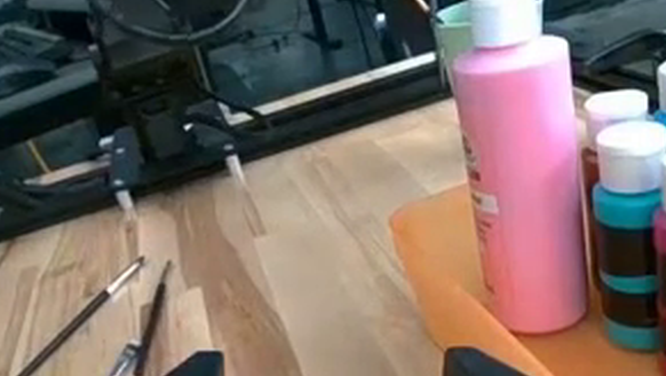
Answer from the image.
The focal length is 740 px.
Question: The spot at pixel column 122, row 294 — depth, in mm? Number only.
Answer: 517

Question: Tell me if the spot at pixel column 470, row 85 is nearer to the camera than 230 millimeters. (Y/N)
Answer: N

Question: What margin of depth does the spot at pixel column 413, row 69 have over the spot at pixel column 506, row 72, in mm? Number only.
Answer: 482

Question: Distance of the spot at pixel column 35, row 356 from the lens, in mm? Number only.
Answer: 455

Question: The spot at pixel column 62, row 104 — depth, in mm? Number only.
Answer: 990

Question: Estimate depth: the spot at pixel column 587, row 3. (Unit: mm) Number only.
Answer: 3862

